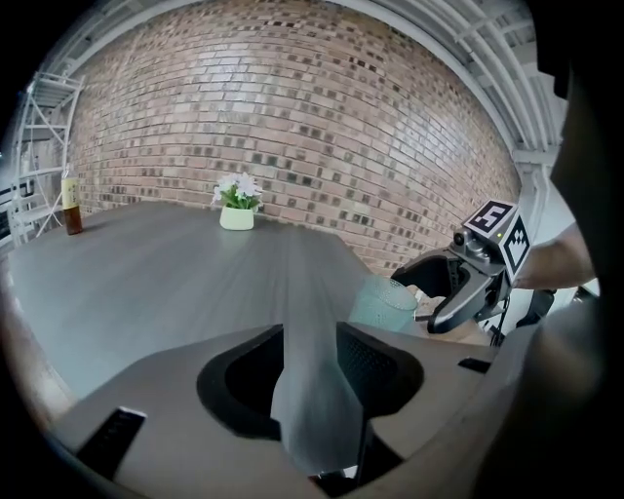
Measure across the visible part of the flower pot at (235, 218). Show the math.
Real size ≈ 11.5 cm
Edges: (220, 218), (253, 218)
Apparent size = 253 − 220 = 33 px
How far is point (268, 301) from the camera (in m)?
0.24
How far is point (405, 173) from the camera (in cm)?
72.5
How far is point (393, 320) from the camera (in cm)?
13.4
